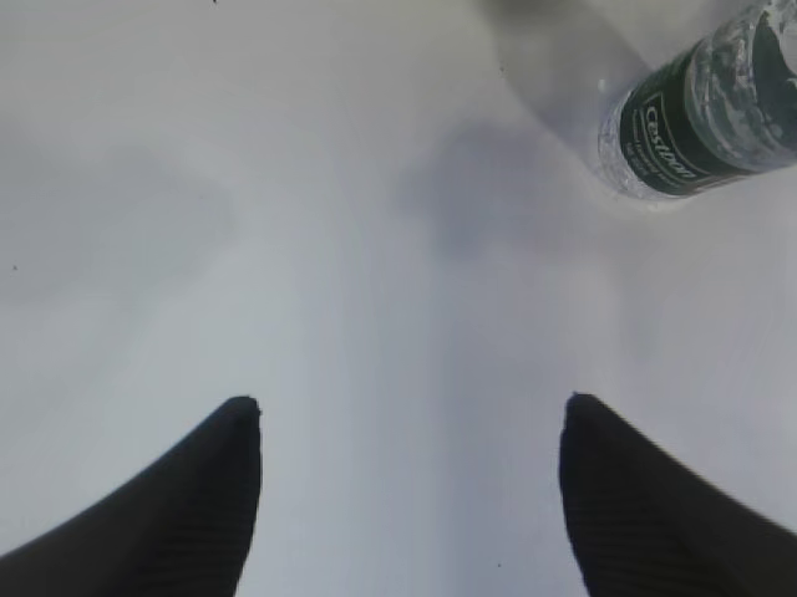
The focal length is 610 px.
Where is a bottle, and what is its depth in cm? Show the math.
Position in the image: (710, 123)
Edges: (688, 51), (729, 181)
Size in pixels = sqrt((729 - 688)^2 + (181 - 51)^2) = 136 px
True size: about 5.2 cm
Depth = focal length * true size / size in pixels = 610 * 5.2 / 136 = 23.3 cm
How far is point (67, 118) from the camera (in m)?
0.274
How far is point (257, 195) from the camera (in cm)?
28.2
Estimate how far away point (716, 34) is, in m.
0.217
